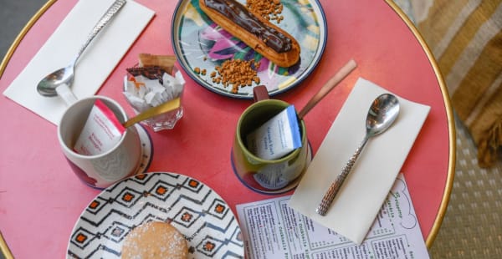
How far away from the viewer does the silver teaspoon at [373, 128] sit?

80.4 cm

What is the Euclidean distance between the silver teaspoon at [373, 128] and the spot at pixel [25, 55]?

43.4 cm

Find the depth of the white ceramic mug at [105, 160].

70.9 cm

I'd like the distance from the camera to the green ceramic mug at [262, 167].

70.4 cm

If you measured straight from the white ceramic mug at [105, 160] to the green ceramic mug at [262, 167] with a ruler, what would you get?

16.1 cm

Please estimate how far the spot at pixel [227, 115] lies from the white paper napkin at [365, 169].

17.6 cm

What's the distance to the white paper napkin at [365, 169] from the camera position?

78.7 cm

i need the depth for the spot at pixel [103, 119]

71.4 cm

